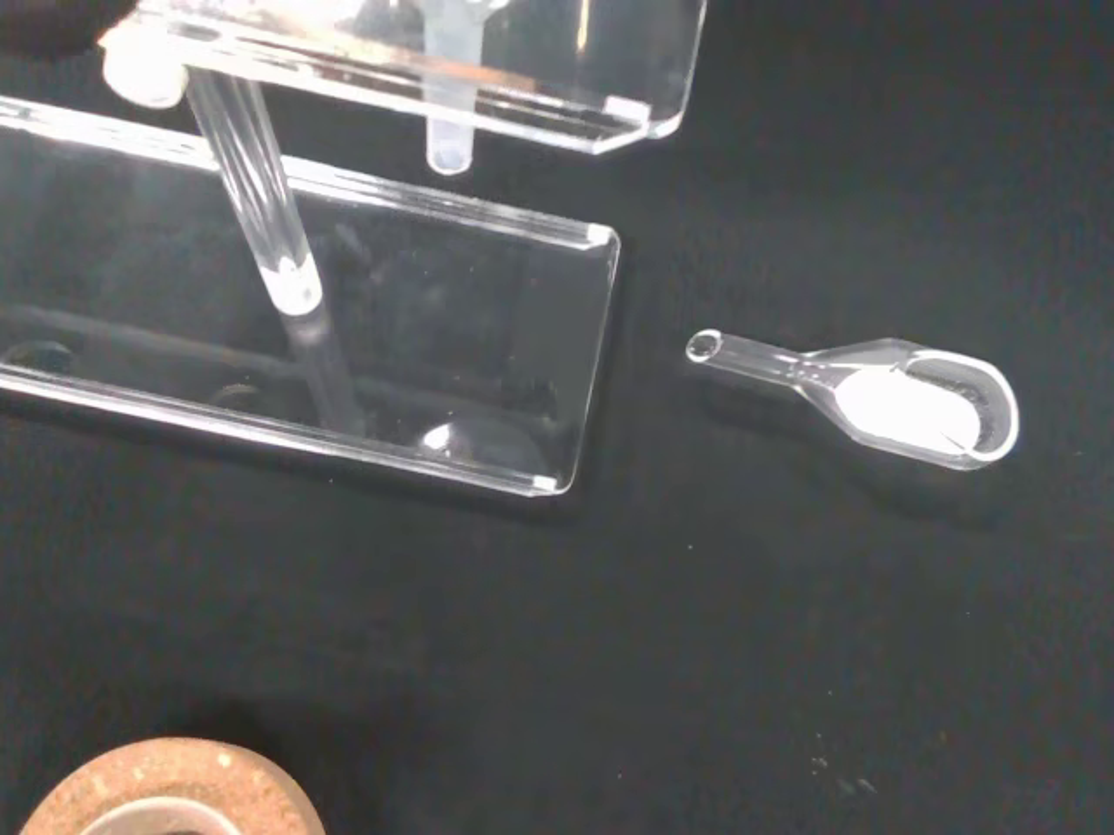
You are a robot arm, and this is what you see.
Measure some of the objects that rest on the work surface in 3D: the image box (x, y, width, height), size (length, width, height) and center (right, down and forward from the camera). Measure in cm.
clear glass weighing funnel: [686, 331, 334, 139]; [10.3, 3.1, 2.3]; [9.4, -0.9, 33.9] cm

